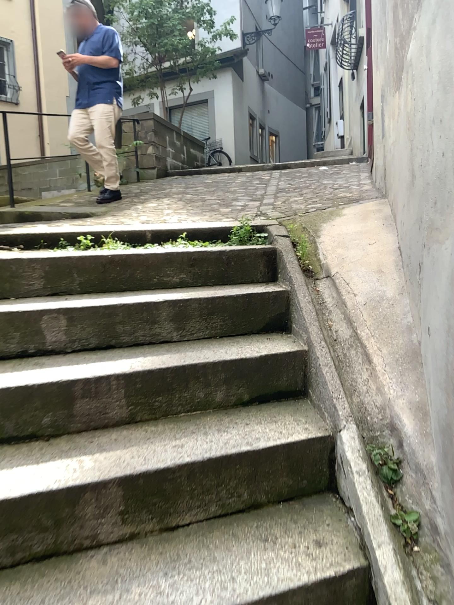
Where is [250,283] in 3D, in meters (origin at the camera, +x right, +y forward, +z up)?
(0.11, 2.36, 0.06)

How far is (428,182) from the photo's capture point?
1400mm

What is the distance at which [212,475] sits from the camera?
1.41 meters

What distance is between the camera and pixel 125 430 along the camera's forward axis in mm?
1574

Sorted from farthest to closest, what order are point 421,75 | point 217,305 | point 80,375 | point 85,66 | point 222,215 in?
point 85,66, point 222,215, point 217,305, point 80,375, point 421,75

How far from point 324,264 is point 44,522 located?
151cm

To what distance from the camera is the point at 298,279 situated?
2137 mm

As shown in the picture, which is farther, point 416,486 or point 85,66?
point 85,66

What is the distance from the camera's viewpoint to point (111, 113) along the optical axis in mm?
4391

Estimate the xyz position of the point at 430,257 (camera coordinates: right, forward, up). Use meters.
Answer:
(0.58, 1.45, 0.11)

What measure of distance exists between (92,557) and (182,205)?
2824 mm

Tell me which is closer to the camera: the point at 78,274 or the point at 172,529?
the point at 172,529

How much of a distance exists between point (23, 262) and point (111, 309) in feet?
1.65

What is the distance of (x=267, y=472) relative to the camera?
1.48 metres

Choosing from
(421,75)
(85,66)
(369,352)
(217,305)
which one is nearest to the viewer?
(421,75)

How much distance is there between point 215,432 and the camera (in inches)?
60.2

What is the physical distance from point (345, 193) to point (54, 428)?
2.56 meters

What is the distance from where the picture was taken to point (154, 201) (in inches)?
160

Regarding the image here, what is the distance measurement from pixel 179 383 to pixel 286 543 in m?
0.62

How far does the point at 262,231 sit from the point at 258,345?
3.59ft

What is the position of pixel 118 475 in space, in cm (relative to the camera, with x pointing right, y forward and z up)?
(-28, 131, -47)

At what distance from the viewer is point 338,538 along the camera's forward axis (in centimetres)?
129

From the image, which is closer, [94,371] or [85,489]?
[85,489]
